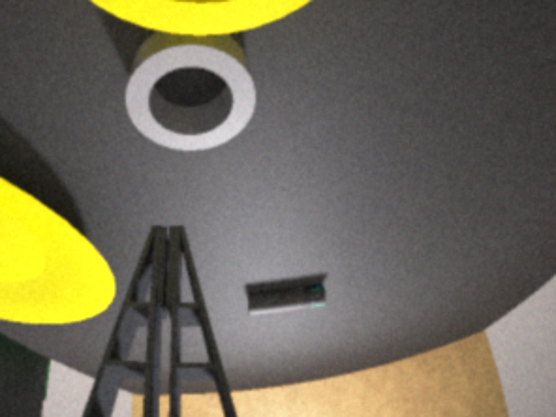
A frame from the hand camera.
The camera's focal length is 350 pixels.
camera range to the battery near (286, 299)	31 cm.
camera range to the spot at (320, 158)	19 cm.
camera range to the spot at (344, 169)	20 cm.
